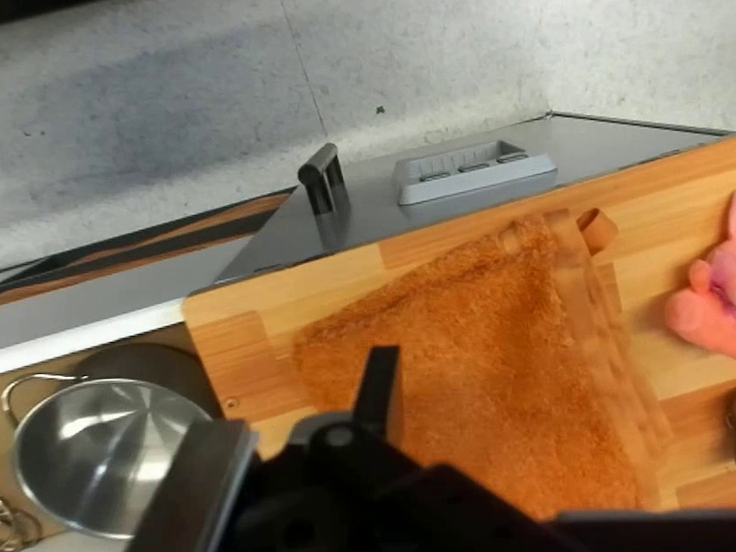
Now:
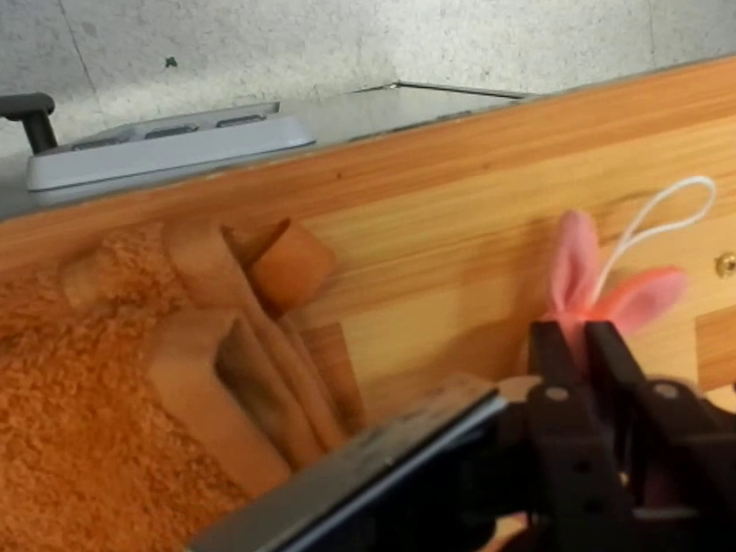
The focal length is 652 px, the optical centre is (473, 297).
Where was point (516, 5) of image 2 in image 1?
[646, 42]
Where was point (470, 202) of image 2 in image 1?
[682, 196]
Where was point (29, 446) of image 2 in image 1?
[489, 315]
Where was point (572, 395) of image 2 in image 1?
on the gripper
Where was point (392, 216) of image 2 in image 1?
[642, 205]
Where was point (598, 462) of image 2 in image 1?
on the gripper
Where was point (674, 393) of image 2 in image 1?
on the gripper
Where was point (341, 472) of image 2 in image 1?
on the gripper
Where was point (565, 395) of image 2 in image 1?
on the gripper
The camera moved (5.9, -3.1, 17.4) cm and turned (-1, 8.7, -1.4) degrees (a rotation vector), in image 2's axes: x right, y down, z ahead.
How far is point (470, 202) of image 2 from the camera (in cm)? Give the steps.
Match in image 1: (682, 196)
Lens distortion: small
Corrected for the turn = (682, 196) rotated by (1, -8.7, 1.4) degrees = (580, 192)
Shift in x = 580 − 470 = 110 px
Pixels from centre = 580 − 473 = 107 px
Depth = (focal length × move right − pixels from centre × move ahead) ÷ shift = (652 × 5.9 − 107 × 17.4) ÷ 110 = (3846.8 − 1861.8) ÷ 110 = 1985 ÷ 110 = 18.0 cm
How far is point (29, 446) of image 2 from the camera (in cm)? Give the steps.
Match in image 1: (489, 315)
Lens distortion: small
Corrected for the turn = (489, 315) rotated by (1, -8.7, 1.4) degrees = (389, 303)
Shift in x = 389 − 29 = 360 px
Pixels from centre = 389 − 473 = -84 px
Depth = (focal length × move right − pixels from centre × move ahead) ÷ shift = (652 × 5.9 − (-84) × 17.4) ÷ 360 = (3846.8 − (-1461.6)) ÷ 360 = 5308.4 ÷ 360 = 14.7 cm
